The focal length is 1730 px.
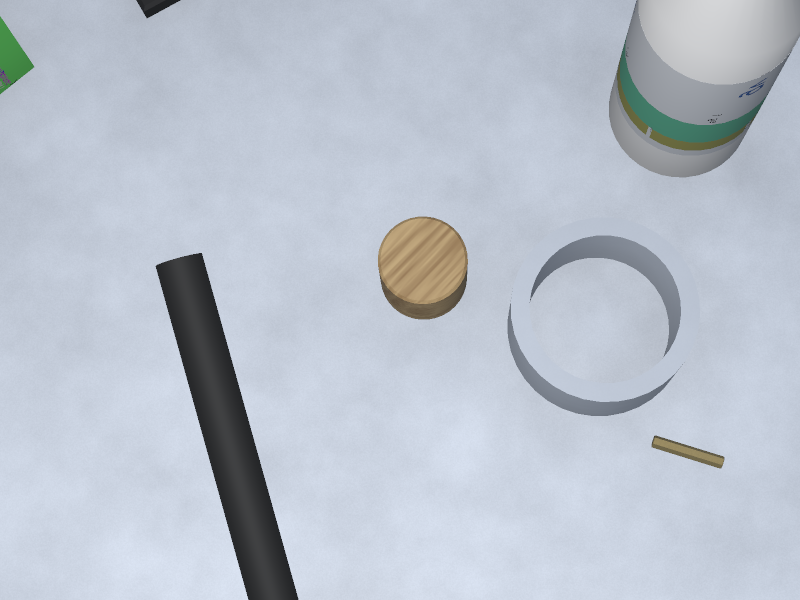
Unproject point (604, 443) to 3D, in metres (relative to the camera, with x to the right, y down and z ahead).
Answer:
(0.107, 0.075, 0.903)

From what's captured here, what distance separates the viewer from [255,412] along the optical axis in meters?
0.912

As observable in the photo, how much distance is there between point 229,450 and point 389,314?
0.560ft

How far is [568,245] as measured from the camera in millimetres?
881

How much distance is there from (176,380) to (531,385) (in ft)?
0.615

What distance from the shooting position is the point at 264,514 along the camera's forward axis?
30.70 inches

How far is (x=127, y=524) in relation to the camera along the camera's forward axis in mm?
901

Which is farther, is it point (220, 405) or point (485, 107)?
point (485, 107)

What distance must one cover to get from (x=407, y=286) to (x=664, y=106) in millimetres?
158

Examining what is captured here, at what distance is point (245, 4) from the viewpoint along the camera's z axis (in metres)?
0.961

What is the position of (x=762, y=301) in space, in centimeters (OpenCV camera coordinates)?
(19.2, 0.1, 91.7)

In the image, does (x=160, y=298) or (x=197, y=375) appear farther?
(x=160, y=298)

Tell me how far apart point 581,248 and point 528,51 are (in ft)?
0.404

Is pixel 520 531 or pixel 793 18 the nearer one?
pixel 793 18

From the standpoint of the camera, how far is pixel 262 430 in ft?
2.984

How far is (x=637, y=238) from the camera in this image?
877 mm

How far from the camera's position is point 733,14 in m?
0.731
